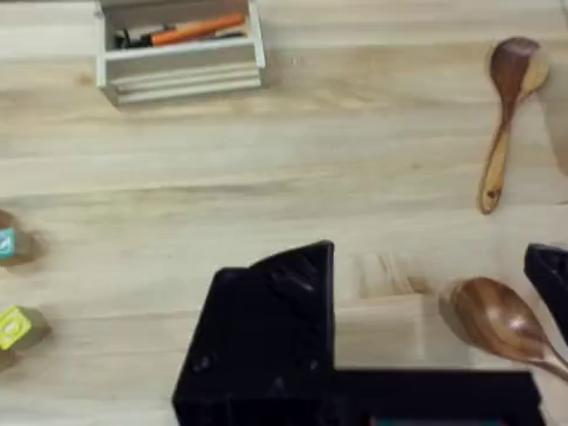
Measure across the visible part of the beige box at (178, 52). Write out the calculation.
True size: about 18.8 cm
Edge pixels: (98, 52), (263, 52)
Size in pixels = 263 - 98 = 165 px
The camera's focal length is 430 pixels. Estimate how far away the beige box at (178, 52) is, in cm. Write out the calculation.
Depth = focal length * true size / size in pixels = 430 * 18.8 / 165 = 49.0 cm
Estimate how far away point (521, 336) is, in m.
0.43
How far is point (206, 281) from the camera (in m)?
0.45
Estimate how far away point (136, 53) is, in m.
0.49
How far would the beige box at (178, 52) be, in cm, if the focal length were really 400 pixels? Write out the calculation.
Depth = focal length * true size / size in pixels = 400 * 18.8 / 165 = 45.6 cm
